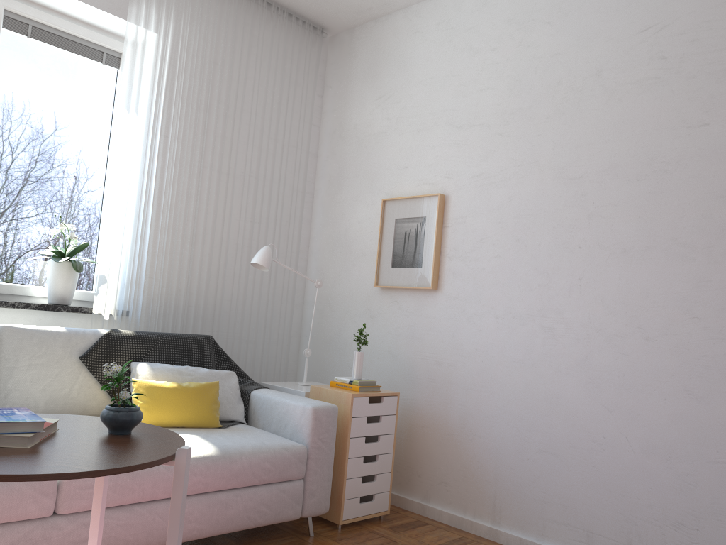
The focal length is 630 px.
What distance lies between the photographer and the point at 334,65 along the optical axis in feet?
13.9

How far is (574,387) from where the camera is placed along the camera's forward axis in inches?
111

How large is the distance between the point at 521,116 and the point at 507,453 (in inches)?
65.8

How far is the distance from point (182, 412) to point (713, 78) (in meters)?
2.59

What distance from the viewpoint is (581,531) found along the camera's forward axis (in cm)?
273

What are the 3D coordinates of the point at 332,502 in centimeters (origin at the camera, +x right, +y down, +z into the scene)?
(-15, 104, 300)

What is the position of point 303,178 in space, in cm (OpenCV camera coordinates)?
(-39, -68, 406)

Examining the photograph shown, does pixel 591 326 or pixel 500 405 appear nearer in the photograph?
pixel 591 326

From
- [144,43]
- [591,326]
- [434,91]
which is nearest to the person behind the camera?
[591,326]

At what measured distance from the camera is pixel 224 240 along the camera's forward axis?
3.67 metres

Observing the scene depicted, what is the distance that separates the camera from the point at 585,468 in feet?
9.02

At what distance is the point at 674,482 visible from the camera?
8.19 feet

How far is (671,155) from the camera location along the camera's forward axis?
2638 mm

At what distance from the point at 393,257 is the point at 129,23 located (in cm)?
186

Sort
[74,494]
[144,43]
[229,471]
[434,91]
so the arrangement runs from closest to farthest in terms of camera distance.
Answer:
[74,494]
[229,471]
[144,43]
[434,91]

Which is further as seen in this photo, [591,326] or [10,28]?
[10,28]

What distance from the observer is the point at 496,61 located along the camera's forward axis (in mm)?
3312

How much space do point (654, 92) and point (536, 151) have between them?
579 millimetres

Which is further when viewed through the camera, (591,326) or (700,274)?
(591,326)

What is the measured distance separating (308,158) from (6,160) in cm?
172

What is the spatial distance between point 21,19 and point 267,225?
5.40ft

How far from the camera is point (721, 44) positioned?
8.36 feet

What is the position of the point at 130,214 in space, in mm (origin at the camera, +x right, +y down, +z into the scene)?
(-1199, -355, 3247)
